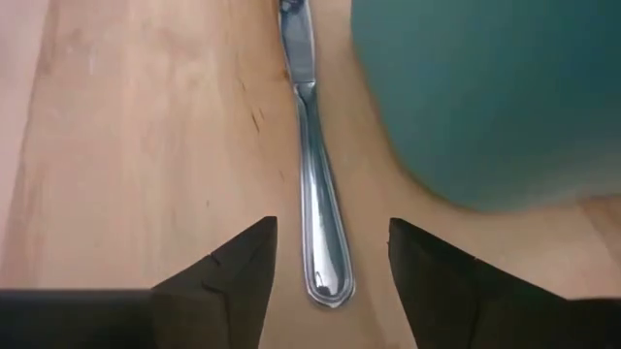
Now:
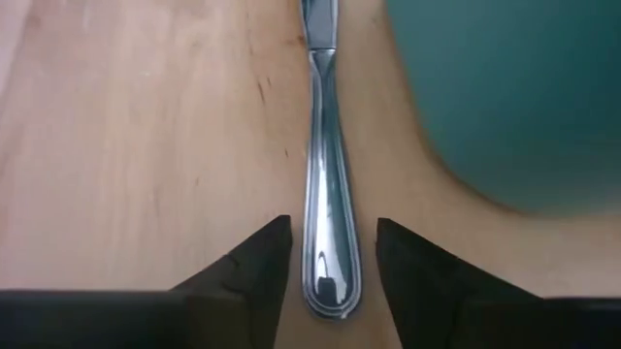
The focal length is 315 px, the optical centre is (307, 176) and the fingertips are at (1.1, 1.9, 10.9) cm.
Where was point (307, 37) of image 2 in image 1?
[290, 72]
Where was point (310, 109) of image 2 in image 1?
[299, 135]
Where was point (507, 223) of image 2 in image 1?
[467, 222]
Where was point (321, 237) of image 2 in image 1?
[317, 243]
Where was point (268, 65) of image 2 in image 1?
[258, 98]
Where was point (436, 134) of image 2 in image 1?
[407, 148]
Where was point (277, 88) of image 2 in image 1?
[269, 119]
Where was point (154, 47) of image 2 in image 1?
[156, 86]
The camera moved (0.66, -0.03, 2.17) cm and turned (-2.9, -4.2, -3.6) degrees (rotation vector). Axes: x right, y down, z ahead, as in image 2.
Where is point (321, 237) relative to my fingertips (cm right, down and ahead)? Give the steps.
Same point in image 1: (317, 243)
Lens distortion: small
Without the rotation = (317, 243) rotated by (2.9, 4.2, 3.6) degrees = (336, 228)
Parallax in x = 336 - 321 = 15 px
Pixels from centre = 336 - 307 = 29 px
Depth = (focal length · move right - pixels from centre · move ahead) / parallax = (315 · 0.66 - 29 · 2.17) / 15 = (207.9 - 62.93) / 15 = 144.97 / 15 = 9.7 cm
Right of the camera = (x - centre x) · depth / focal length = (321 - 307) · 9.7 / 315 = 0.4 cm
Down from the camera = (y - centre y) · depth / focal length = (237 - 176) · 9.7 / 315 = 1.9 cm
From the fingertips = (right, down, depth) - fingertips = (0.4, 1.9, 9.7) - (1.1, 1.9, 10.9) = (-0.7, 0.0, -1.2) cm
Would the fingertips close on that exact spot? yes
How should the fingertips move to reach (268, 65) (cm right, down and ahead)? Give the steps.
Same point in image 1: (258, 98)
Lens distortion: small
Without the rotation = (258, 98) rotated by (2.9, 4.2, 3.6) degrees = (286, 79)
Parallax in x = 286 - 268 = 18 px
Pixels from centre = 286 - 307 = -21 px
Depth = (focal length · move right - pixels from centre · move ahead) / parallax = (315 · 0.66 - (-21) · 2.17) / 18 = (207.9 - (-45.57)) / 18 = 253.47 / 18 = 14.1 cm
Right of the camera = (x - centre x) · depth / focal length = (268 - 307) · 14.1 / 315 = -1.7 cm
Down from the camera = (y - centre y) · depth / focal length = (65 - 176) · 14.1 / 315 = -5.0 cm
From the fingertips = (right, down, depth) - fingertips = (-1.7, -5.0, 14.1) - (1.1, 1.9, 10.9) = (-2.8, -6.9, 3.2) cm
Would the fingertips close on that exact spot? no
